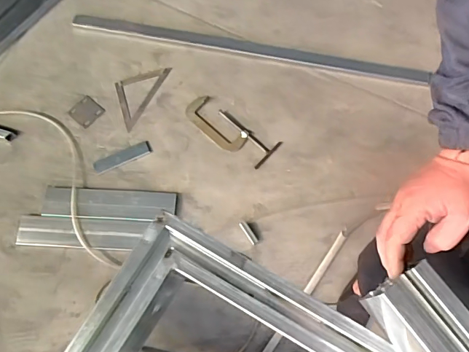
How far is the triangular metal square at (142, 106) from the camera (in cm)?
153.7
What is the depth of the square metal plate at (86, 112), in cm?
153.1
